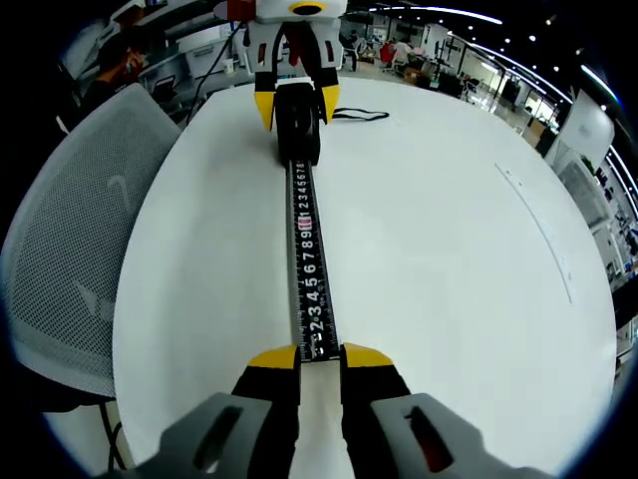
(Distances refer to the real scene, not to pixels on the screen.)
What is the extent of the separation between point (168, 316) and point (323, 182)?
19.6 cm

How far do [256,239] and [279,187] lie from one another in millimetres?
67

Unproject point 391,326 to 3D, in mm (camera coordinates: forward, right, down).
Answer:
(140, 50, 58)

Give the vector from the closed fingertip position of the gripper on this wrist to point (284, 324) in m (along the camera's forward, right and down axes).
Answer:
(0.013, -0.031, -0.007)

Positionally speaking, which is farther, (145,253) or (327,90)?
(327,90)

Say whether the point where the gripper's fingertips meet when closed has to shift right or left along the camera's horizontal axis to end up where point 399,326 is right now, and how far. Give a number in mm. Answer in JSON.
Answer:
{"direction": "right", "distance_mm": 52}

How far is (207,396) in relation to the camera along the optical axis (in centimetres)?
10.5

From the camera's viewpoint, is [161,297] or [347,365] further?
[161,297]

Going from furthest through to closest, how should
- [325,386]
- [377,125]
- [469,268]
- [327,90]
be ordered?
[377,125] > [327,90] > [469,268] > [325,386]

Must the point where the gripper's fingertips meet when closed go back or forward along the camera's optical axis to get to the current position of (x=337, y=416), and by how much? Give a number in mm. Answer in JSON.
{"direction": "back", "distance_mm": 20}

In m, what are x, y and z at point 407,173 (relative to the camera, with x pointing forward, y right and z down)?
(0.232, 0.103, -0.090)

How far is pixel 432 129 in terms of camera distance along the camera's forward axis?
319 mm

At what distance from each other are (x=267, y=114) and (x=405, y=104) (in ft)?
1.185

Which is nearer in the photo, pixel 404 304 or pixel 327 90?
pixel 404 304

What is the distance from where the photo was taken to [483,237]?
18.8 cm

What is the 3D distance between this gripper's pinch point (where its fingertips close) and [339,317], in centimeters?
2.2

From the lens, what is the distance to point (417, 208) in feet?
0.663

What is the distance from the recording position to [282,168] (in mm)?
225

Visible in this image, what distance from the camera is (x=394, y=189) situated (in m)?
0.215

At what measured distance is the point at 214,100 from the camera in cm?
38.3

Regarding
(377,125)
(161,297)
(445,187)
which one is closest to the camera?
(161,297)

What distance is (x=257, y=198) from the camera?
199 millimetres

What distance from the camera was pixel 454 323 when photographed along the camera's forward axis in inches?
5.52

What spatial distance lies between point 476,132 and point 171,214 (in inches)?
24.72

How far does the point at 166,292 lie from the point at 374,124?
36.3 centimetres

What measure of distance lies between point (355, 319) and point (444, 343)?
7.6cm

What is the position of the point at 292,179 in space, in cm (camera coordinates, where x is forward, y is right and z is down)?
(20.1, -3.0, -6.7)
